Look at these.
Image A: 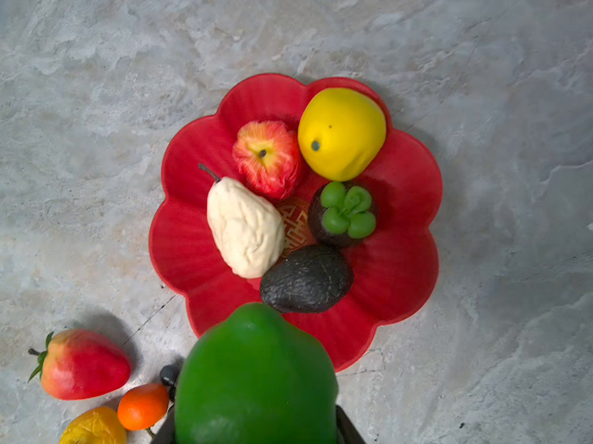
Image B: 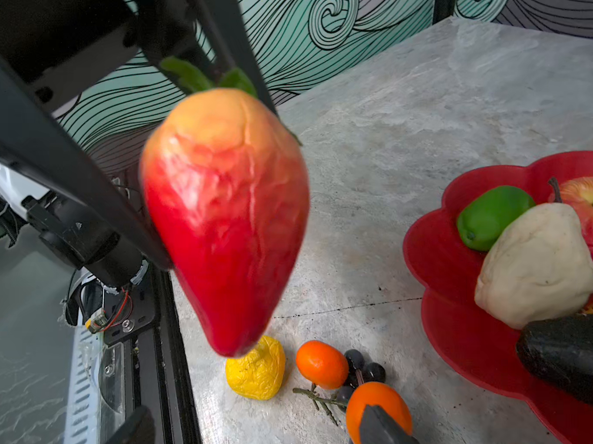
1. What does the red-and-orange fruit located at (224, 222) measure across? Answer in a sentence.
It measures about 42 millimeters.
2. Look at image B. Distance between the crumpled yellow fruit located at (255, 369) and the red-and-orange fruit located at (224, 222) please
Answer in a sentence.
That's roughly 198 millimeters.
